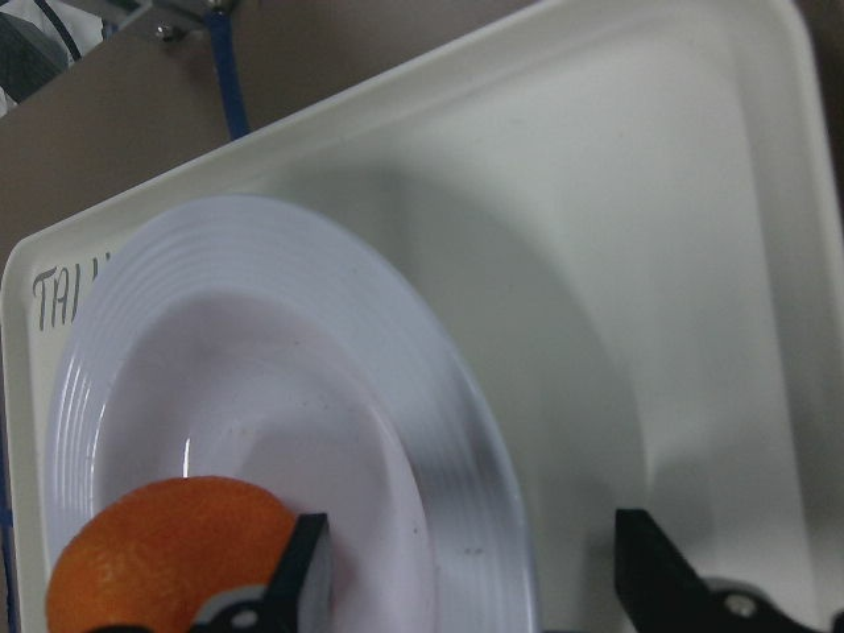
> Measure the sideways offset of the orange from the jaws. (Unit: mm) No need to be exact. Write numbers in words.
left seventy-nine millimetres
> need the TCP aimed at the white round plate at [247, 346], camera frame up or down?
up
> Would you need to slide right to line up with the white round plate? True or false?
false
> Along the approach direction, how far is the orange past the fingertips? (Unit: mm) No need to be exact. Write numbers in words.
seven millimetres
